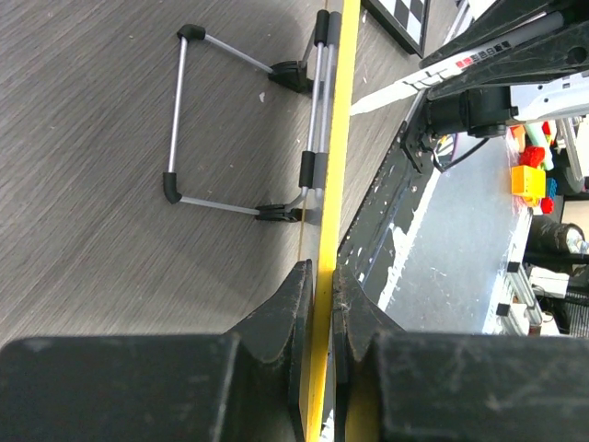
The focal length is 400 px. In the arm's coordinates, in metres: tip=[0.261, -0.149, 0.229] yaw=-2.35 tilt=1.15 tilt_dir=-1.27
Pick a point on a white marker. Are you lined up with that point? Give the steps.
White marker: pixel (448, 68)
Spot straight below the gripper: (114, 259)
Gap right in the picture: about 0.088 m
Gap up in the picture: about 0.103 m
Picture right, in the arm's axes = (cos(yaw), sin(yaw)) = (cos(-2.35), sin(-2.35)) = (-0.703, -0.711)
Picture up, in the arm's axes = (-sin(yaw), cos(yaw)) = (0.711, -0.703)
Move = gap right * picture right + gap up * picture up = 0.088 * (-0.703, -0.711) + 0.103 * (0.711, -0.703) = (0.011, -0.135) m
New position = tip + move = (0.261, -0.149) + (0.011, -0.135) = (0.272, -0.284) m
Length of the move = sqrt(0.011^2 + (-0.135)^2) = 0.135 m
Lined up (within 0.02 m)? 0.135 >= 0.02, so no
